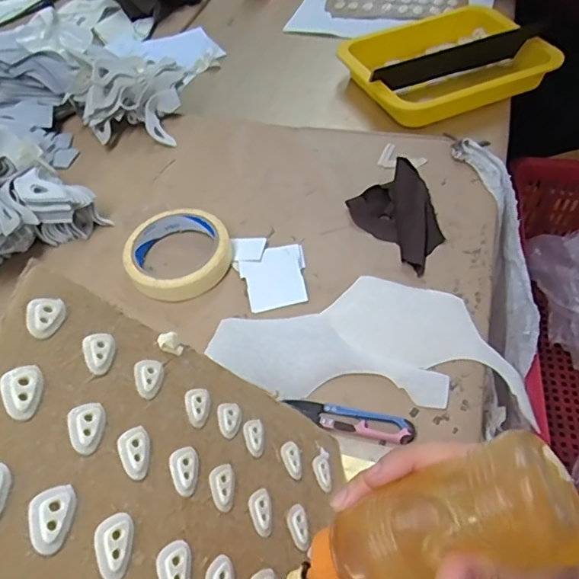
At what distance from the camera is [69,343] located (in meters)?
0.251

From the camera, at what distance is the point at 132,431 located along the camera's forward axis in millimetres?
245

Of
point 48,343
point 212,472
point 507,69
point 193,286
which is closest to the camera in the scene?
point 48,343

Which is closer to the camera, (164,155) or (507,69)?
(164,155)

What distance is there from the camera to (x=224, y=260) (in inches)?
19.38

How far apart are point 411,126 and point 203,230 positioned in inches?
12.40

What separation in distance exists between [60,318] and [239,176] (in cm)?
34.6

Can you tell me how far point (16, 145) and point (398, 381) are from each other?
0.407 meters

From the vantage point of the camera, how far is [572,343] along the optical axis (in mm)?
804

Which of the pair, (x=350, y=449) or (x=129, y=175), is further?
(x=129, y=175)

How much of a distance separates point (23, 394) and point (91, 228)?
34.8 cm

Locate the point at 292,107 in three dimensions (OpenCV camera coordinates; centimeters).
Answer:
(0.5, -24.1, 69.2)

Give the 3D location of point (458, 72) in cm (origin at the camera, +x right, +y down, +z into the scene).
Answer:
(22.7, -29.2, 70.5)

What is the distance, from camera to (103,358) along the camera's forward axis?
0.847 feet

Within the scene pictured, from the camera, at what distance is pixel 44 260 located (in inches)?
20.07

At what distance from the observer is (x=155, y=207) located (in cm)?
55.2

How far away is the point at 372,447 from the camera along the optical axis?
382 millimetres

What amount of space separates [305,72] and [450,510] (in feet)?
2.189

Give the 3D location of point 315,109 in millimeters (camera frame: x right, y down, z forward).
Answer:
(34, -237, 688)

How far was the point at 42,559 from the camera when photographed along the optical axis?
0.184m

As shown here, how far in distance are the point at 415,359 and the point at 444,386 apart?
0.032 metres

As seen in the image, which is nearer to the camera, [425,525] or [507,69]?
[425,525]

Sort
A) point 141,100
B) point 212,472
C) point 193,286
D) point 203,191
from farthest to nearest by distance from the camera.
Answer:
point 141,100 → point 203,191 → point 193,286 → point 212,472
